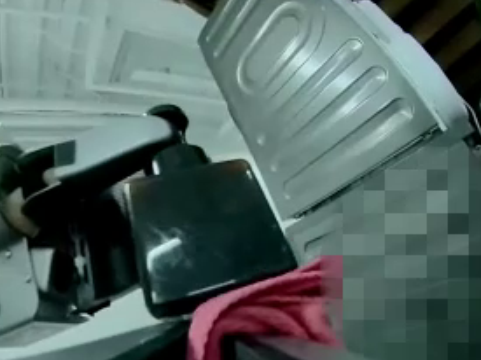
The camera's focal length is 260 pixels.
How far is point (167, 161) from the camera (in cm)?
14.8
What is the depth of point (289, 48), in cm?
65.1
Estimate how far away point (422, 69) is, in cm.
42.7
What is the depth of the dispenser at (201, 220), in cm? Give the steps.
Physical size ~ 6.2 cm
Endpoints: (135, 249), (262, 195)
Apparent size = sqrt((262 - 135)**2 + (249 - 195)**2) = 138 px
Distance from the camera = focal length * physical size / apparent size = 260 * 6.2 / 138 = 11.7 cm
